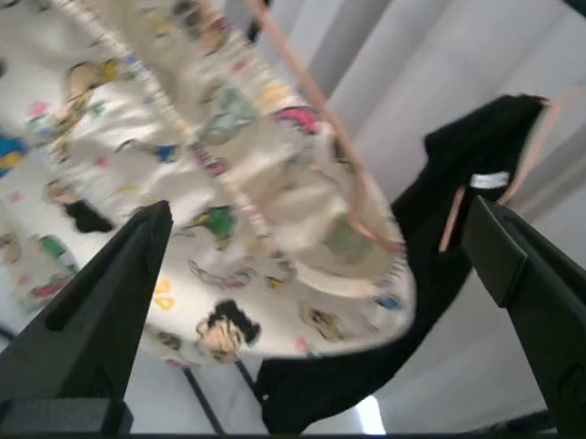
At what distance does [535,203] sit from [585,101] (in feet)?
0.70

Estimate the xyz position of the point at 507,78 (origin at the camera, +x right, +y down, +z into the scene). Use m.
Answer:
(0.440, -0.290, 0.807)

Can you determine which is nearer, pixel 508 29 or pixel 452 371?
pixel 508 29

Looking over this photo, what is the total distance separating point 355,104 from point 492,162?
72.3cm

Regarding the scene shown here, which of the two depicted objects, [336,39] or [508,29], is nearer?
[508,29]

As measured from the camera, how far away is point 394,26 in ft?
3.16

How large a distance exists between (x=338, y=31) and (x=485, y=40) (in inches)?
15.60

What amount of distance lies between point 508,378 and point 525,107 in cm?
78.0

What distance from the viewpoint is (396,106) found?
1011mm

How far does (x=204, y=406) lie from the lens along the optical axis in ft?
3.52

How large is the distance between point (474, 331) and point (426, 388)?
0.852 feet

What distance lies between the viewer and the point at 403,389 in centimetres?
118.3

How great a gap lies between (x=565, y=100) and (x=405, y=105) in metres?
0.35

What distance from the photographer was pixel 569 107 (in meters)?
0.74

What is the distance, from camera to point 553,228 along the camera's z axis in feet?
2.61

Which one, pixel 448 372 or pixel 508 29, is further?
pixel 448 372

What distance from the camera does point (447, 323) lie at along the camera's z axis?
1.02m

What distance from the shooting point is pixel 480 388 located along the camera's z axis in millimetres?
1003

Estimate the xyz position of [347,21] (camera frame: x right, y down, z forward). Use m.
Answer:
(0.144, -0.524, 1.041)

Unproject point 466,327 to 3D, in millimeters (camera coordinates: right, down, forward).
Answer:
(437, 271, 988)

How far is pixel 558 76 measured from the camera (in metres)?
0.74
